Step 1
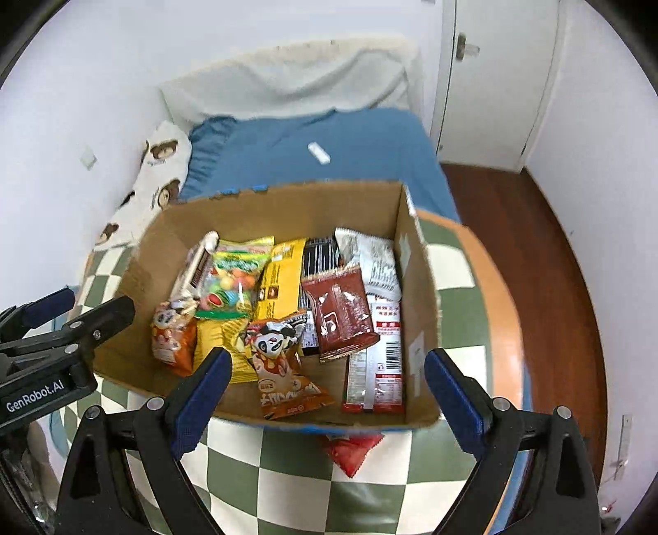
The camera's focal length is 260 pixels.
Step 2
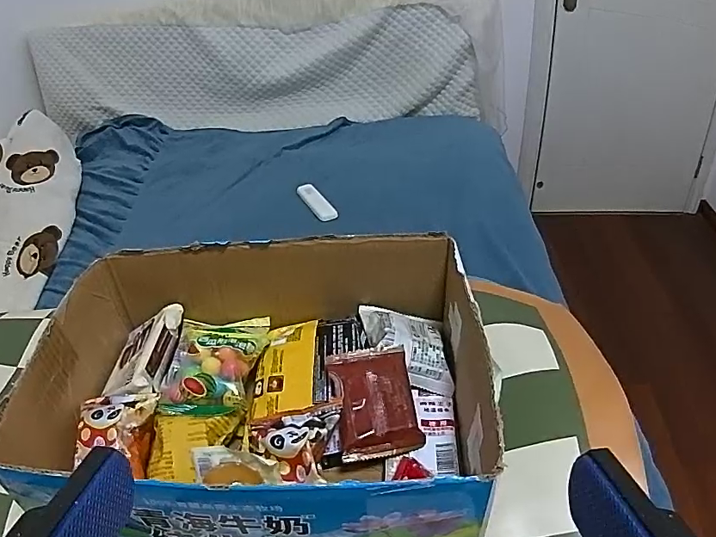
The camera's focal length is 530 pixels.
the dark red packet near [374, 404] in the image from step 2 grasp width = 53 mm
